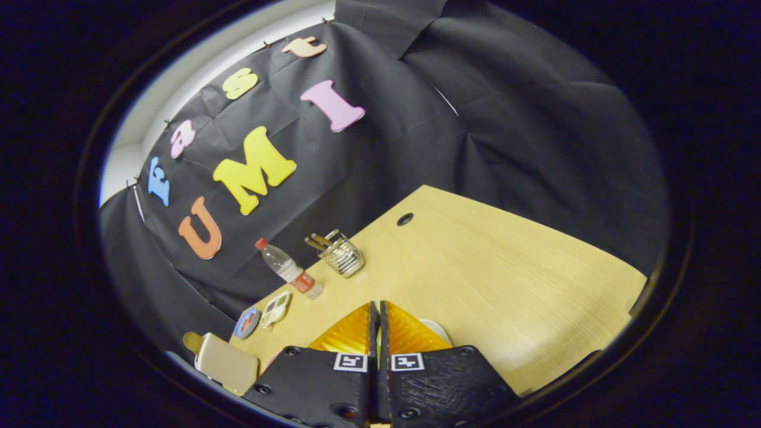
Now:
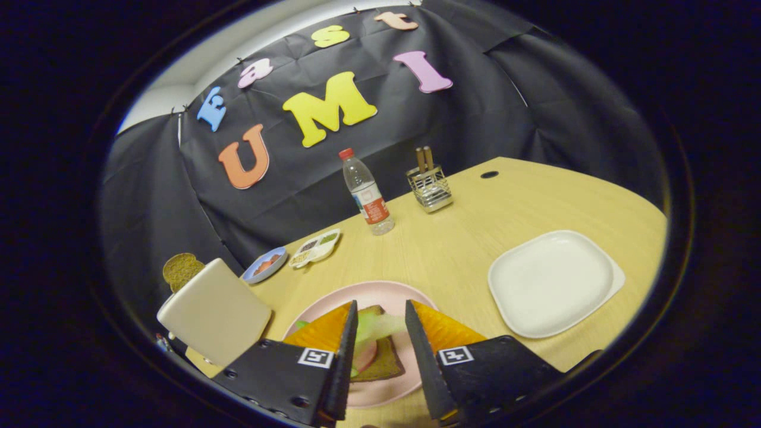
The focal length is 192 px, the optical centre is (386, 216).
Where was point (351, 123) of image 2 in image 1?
[276, 183]
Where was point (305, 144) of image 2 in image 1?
[244, 212]
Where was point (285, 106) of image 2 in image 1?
[215, 176]
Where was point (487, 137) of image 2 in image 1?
[415, 158]
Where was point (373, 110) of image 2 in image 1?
[292, 165]
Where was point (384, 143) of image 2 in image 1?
[310, 197]
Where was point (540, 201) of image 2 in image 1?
[441, 263]
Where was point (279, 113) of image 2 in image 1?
[213, 183]
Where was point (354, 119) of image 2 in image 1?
[278, 179]
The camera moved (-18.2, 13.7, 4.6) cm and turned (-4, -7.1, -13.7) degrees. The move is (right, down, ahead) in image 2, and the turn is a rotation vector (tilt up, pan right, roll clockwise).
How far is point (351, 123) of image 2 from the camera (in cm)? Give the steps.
In image 1: (276, 183)
Lens distortion: too large to triangulate
Depth: about 70.6 cm
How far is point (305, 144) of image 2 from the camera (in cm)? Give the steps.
In image 1: (244, 212)
Lens distortion: too large to triangulate
Depth: about 72.2 cm
